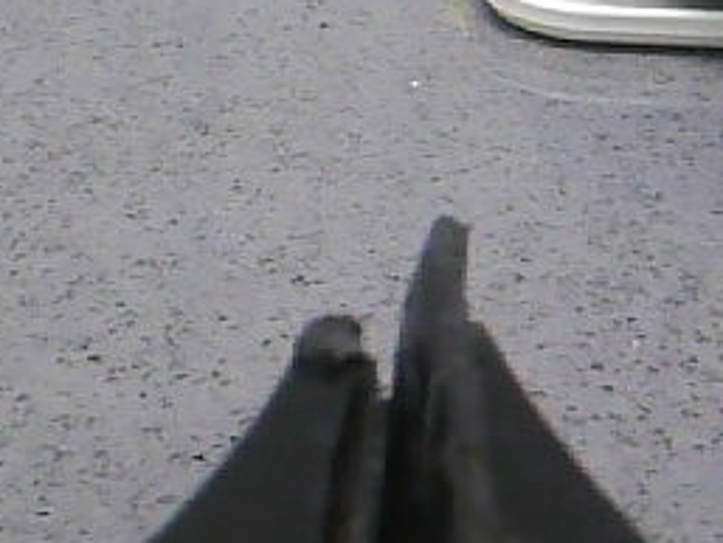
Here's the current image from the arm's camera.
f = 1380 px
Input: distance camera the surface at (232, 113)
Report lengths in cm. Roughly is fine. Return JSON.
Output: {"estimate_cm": 38}
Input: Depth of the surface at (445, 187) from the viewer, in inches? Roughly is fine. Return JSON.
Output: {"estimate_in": 14}
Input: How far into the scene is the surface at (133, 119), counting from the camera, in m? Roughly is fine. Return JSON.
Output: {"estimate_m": 0.37}
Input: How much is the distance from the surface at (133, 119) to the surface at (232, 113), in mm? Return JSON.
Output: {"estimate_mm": 27}
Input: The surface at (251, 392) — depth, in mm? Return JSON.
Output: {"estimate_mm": 272}
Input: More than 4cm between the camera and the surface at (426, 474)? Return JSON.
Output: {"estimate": true}
